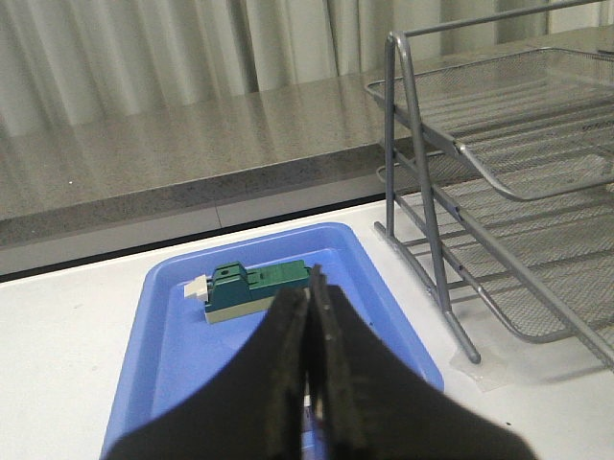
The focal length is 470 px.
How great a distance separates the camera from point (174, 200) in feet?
2.260

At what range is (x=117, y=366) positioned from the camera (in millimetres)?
484

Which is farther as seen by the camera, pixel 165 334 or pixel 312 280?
pixel 165 334

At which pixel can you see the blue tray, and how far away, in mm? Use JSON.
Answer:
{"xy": [182, 346], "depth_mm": 494}

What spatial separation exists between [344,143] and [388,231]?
7.35 inches

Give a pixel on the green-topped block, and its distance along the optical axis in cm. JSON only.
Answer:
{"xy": [255, 285], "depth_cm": 51.8}

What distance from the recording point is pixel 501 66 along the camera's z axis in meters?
0.653

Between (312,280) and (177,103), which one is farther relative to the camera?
(177,103)

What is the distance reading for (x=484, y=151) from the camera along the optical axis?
0.454 m

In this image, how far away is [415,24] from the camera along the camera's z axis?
1240 mm

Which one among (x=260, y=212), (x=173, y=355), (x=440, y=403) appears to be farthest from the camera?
(x=260, y=212)

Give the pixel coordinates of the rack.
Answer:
[507, 182]

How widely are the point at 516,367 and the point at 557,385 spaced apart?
3.3cm

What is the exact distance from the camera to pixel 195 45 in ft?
3.990

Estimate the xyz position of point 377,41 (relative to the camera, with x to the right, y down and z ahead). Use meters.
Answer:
(0.186, -0.446, 1.259)

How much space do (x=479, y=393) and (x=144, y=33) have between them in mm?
1145

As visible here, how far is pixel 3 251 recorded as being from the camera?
0.678 metres

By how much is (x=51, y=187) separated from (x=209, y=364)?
1.555 feet

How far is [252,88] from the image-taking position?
1.282 m

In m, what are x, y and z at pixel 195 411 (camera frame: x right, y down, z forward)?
(-0.016, 0.028, 0.066)
